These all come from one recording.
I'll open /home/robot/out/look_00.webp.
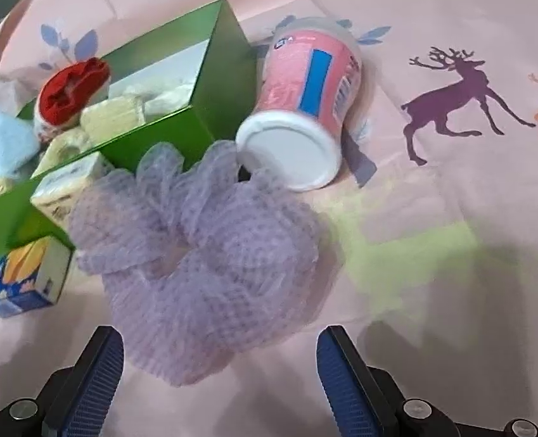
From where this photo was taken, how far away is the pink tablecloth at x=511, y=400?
About 10.8 centimeters.
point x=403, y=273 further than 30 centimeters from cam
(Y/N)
N.
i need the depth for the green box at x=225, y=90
About 24.2 centimeters.
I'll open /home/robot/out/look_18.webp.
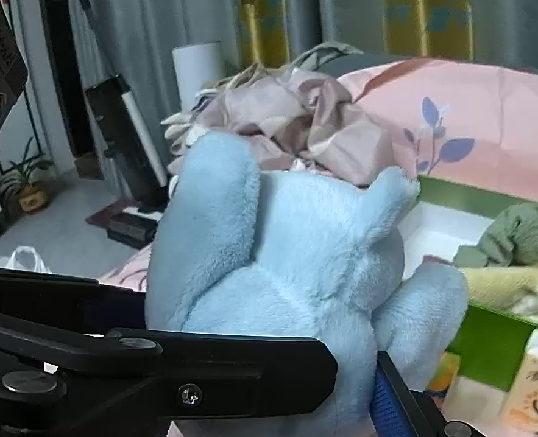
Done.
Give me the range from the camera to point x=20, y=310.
About 10.3 centimeters.
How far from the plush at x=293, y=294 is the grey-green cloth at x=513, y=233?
About 23.9 centimeters.
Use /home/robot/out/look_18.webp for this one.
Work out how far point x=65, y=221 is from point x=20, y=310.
About 188.7 centimeters.
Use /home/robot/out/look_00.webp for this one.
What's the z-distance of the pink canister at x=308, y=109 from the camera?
About 19.0 centimeters.
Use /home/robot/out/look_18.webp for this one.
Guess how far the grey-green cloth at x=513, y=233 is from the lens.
About 24.7 centimeters.
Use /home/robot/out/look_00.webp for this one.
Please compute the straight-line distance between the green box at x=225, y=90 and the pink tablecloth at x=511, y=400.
About 22.8 centimeters.
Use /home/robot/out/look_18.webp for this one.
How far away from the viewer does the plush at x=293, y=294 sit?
About 9.5 centimeters.
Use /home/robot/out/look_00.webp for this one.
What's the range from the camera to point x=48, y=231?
About 25.8 centimeters.
